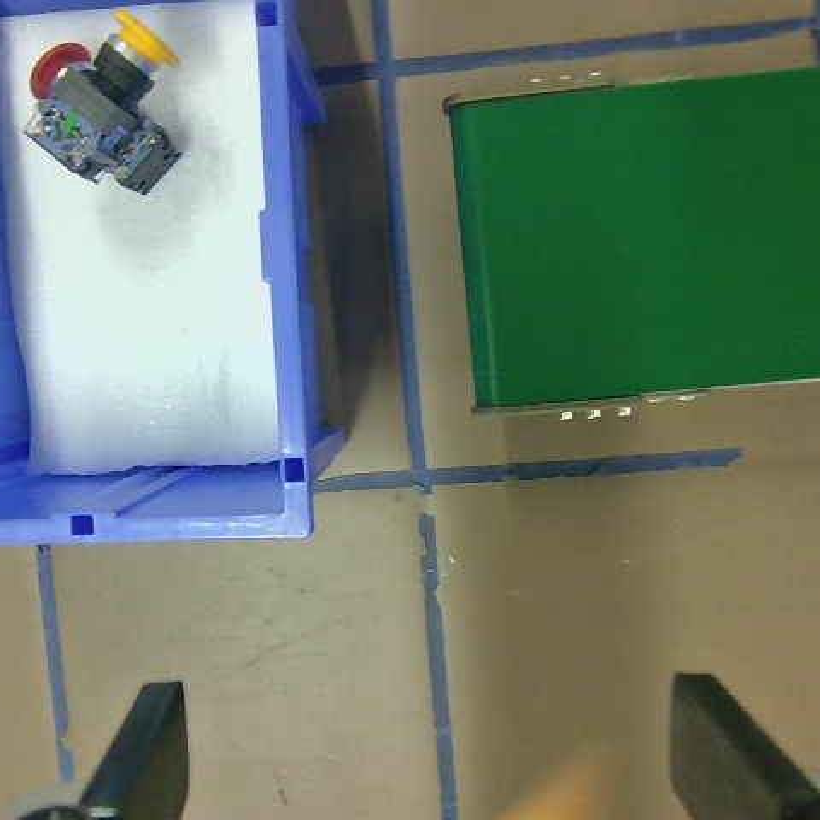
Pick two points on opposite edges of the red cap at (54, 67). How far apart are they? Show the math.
True size ≈ 3.5 cm
Edge pixels: (31, 88), (81, 44)
Size in pixels = sqrt((81 - 31)^2 + (88 - 44)^2) = 67 px
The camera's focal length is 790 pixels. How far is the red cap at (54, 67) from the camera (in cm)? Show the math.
Distance from the camera = focal length * true size / size in pixels = 790 * 3.5 / 67 = 41.3 cm
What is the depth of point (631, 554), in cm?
46.7
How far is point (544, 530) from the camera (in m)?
0.470
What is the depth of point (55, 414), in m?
0.458
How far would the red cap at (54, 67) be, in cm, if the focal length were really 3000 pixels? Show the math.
Distance from the camera = focal length * true size / size in pixels = 3000 * 3.5 / 67 = 156.7 cm
